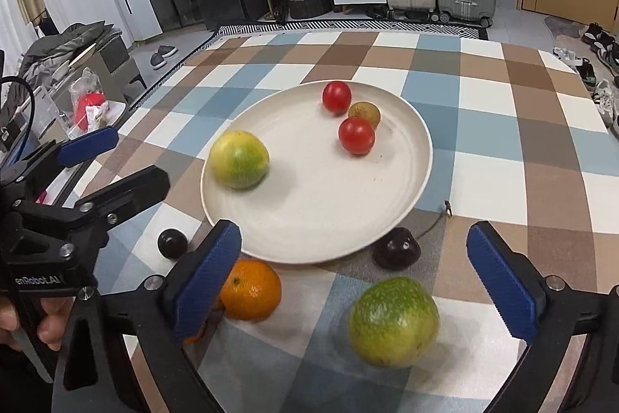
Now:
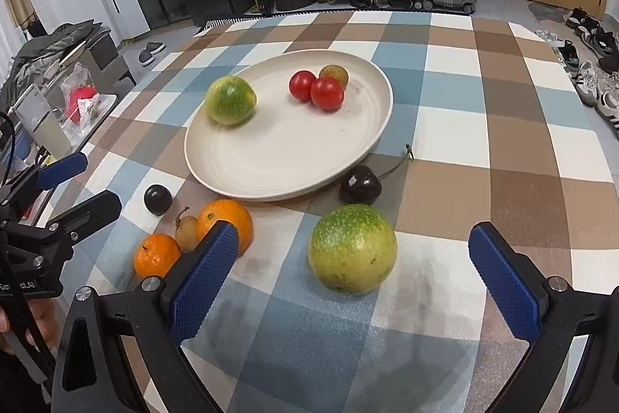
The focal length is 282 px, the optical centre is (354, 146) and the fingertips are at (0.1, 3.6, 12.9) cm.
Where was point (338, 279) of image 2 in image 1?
[382, 362]
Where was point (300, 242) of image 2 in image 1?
[333, 306]
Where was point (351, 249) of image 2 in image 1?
[398, 335]
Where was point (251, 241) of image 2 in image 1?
[279, 302]
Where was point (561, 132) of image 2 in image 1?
[595, 181]
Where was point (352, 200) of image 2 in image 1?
[389, 265]
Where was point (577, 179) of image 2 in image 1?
[608, 233]
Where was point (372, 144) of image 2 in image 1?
[412, 204]
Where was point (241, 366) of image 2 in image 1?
out of view
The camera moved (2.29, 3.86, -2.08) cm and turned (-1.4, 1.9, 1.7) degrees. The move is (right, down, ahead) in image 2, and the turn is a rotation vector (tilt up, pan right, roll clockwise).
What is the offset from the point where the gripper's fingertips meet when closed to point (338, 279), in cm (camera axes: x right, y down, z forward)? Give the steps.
Match in image 1: (382, 362)
Lens distortion: too large to triangulate
Estimated depth ≈ 14.1 cm
Right of the camera ≈ -0.9 cm
Down from the camera ≈ 7.2 cm
Offset = (right, down, depth) − fingertips = (-0.9, 7.2, 14.1) − (0.1, 3.6, 12.9) = (-1.0, 3.6, 1.2) cm
Would the fingertips close on that exact spot? no
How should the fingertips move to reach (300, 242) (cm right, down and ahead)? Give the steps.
Match in image 1: (333, 306)
Lens distortion: too large to triangulate
Estimated depth ≈ 20.4 cm
Right of the camera ≈ -4.1 cm
Down from the camera ≈ 7.3 cm
Offset = (right, down, depth) − fingertips = (-4.1, 7.3, 20.4) − (0.1, 3.6, 12.9) = (-4.2, 3.7, 7.5) cm
Would the fingertips close on that exact spot? no
